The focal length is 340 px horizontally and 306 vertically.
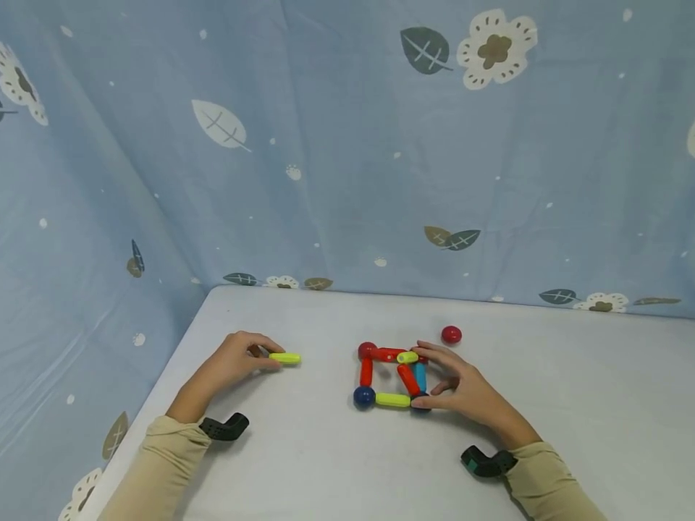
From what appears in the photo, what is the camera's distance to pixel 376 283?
65.8 centimetres

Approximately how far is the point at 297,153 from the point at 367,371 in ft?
1.258

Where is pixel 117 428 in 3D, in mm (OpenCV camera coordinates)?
(-326, 263, 470)

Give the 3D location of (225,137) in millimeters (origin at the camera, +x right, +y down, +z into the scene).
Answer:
(-171, -192, 469)

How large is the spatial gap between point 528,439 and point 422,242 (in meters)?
0.328

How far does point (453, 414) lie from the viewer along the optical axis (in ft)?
1.655

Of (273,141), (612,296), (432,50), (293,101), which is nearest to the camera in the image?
(432,50)

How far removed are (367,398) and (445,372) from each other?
0.143 metres

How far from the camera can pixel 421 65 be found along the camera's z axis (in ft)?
1.212

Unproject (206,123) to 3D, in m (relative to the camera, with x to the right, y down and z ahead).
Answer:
(-0.194, -0.209, 0.458)

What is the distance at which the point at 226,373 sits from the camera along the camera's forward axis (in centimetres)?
46.9

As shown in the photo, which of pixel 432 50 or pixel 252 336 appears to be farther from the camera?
pixel 252 336

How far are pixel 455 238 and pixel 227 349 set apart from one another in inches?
15.72

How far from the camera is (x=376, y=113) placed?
404 millimetres

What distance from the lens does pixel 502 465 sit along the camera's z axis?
1.398 ft

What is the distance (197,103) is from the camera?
43.9 cm

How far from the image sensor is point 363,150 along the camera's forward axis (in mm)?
442

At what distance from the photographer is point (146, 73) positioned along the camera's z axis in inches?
16.53

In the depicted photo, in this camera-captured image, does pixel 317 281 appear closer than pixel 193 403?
No

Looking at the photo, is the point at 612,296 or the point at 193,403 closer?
the point at 193,403

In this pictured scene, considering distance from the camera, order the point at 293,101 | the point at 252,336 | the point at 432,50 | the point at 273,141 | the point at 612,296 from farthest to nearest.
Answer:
the point at 612,296 > the point at 252,336 > the point at 273,141 > the point at 293,101 > the point at 432,50

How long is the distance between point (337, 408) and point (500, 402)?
233 mm

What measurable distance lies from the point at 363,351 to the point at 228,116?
443 millimetres
